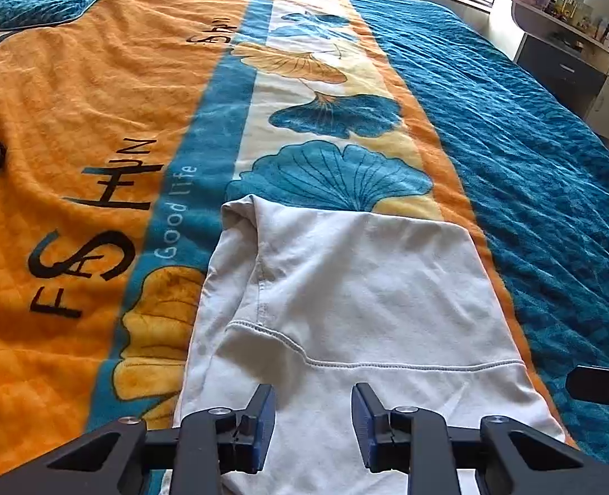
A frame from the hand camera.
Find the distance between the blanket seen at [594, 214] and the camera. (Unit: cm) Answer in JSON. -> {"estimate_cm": 46.1}
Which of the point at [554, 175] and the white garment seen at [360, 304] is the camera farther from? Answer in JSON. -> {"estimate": "point at [554, 175]"}
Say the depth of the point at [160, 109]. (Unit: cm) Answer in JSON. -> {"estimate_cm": 48.1}
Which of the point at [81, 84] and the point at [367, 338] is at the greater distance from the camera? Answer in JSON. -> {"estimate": "point at [81, 84]"}
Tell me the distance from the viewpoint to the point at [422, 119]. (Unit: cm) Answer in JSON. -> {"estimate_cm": 54.9}
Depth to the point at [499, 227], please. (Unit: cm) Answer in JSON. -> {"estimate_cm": 39.5}
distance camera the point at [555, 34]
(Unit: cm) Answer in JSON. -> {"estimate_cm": 176.2}
